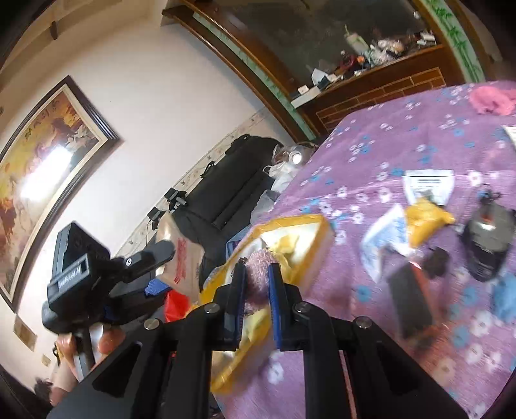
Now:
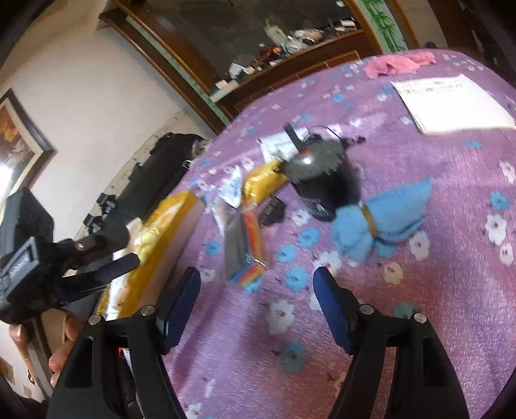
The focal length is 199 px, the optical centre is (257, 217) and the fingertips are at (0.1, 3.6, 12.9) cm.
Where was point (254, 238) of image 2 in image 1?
[426, 295]
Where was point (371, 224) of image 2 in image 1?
out of view
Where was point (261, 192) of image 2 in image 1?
[419, 239]
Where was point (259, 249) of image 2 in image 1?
[433, 308]
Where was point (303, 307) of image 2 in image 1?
[464, 364]
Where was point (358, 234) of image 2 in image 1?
[514, 303]
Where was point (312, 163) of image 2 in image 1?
[495, 230]
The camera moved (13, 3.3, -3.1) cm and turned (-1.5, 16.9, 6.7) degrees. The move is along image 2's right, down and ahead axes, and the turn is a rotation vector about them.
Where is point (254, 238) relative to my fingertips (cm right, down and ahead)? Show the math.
In image 1: (426, 295)
Lens distortion: too large to triangulate
Depth ≈ 19.6 cm
Right of the camera = (x − centre x) × depth / focal length = (254 − 257) × 19.6 / 199 = -0.3 cm
Down from the camera = (y − centre y) × depth / focal length = (238 − 217) × 19.6 / 199 = 2.1 cm
From the fingertips = (right, down, depth) − fingertips = (-0.3, 2.1, 19.6) − (0.1, 3.6, 12.9) = (-0.4, -1.5, 6.7) cm
If I closed now, would that point be between the fingertips? no
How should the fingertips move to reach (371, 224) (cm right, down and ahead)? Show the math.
In image 1: out of view, so can't triangulate
Depth ≈ 12.0 cm
Right of the camera ≈ 7.8 cm
Down from the camera ≈ 0.5 cm
From the fingertips = (right, down, depth) − fingertips = (7.8, 0.5, 12.0) − (0.1, 3.6, 12.9) = (7.7, -3.1, -0.9) cm
If I closed now, would that point be between the fingertips? no
